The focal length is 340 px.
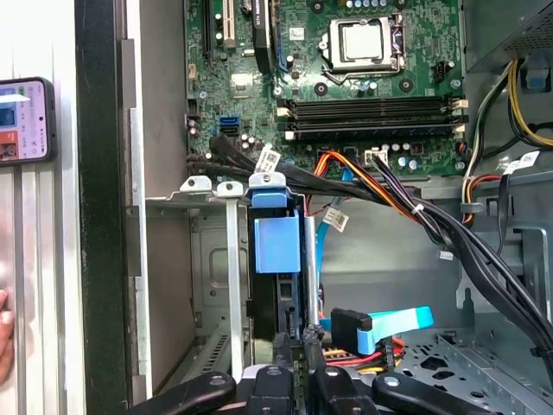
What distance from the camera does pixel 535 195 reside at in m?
0.22

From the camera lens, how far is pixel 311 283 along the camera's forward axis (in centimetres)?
17.1

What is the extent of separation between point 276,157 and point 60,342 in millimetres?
283

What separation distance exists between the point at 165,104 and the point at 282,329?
181mm

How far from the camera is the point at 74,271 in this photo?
325 millimetres

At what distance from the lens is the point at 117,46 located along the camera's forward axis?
0.492 ft

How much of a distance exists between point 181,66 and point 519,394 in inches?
13.48

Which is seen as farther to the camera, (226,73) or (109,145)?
(226,73)

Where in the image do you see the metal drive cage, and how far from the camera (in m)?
(212, 194), 0.178 m

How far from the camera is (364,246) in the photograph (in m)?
0.32

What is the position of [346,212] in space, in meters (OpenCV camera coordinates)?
(0.065, 0.001, 0.317)

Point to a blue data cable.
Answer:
(393, 321)

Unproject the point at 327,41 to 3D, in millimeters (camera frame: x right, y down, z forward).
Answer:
(45, -151, 302)

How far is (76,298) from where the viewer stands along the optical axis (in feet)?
1.07

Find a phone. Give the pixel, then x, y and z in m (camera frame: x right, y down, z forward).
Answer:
(26,117), at (-0.233, -0.088, 0.314)

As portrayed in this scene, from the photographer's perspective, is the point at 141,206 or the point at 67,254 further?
the point at 67,254

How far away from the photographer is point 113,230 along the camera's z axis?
0.481ft

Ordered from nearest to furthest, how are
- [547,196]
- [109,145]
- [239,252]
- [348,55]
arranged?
[109,145] < [239,252] < [547,196] < [348,55]

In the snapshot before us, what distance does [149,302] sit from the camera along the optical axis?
206 millimetres

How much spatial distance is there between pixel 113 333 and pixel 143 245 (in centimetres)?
3.9

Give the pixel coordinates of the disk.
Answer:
(276, 246)
